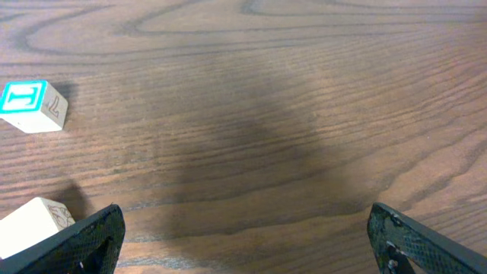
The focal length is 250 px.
Question: What's the camera depth reading for the blue-faced cube at (30,106) in cm? Return JSON.
Answer: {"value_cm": 18.2}

Question: Should the TCP slide left or right to align with the blue-faced cube at (30,106)? Return JSON.
Answer: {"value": "left"}

Question: Do the fingers need to come up or go down in the wrist cam's view to aim at the blue-faced cube at (30,106)? Return JSON.
Answer: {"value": "up"}

